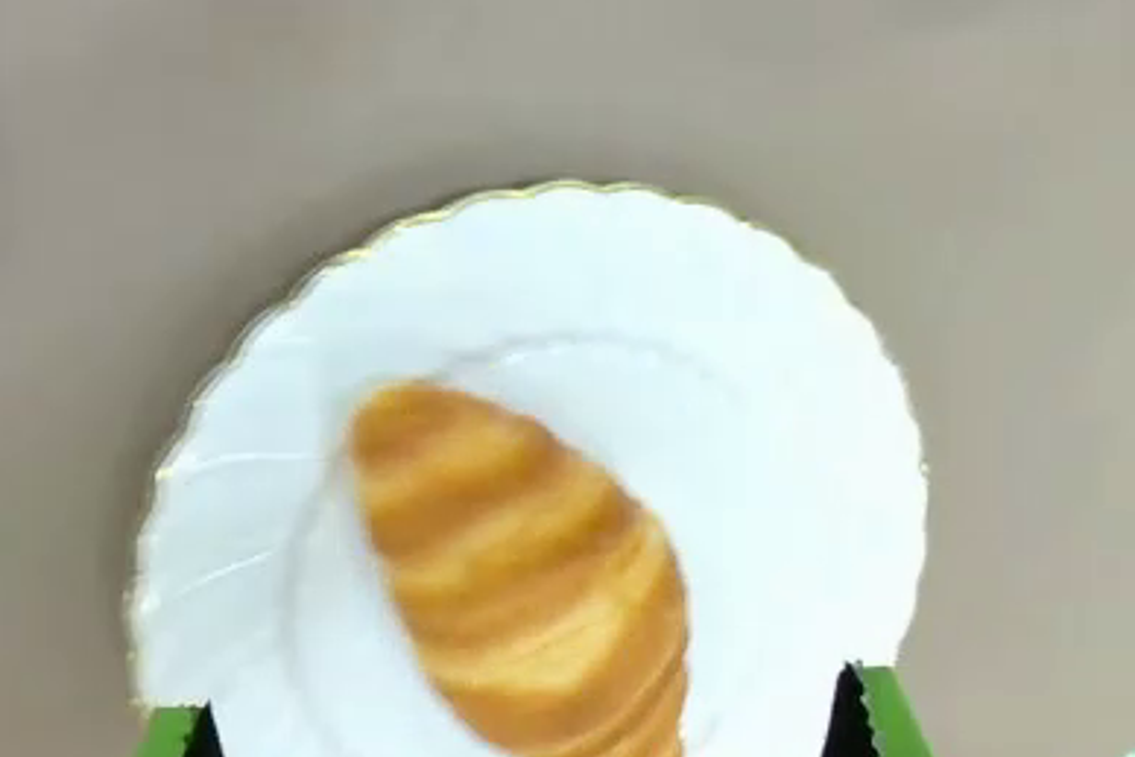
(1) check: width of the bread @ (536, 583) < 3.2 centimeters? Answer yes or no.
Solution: No.
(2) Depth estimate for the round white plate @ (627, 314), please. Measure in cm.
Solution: Roughly 25.7 centimeters.
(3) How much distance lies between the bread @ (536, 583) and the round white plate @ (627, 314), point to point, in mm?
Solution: Roughly 70 millimeters.
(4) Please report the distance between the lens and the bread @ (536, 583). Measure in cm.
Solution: Roughly 23.8 centimeters.
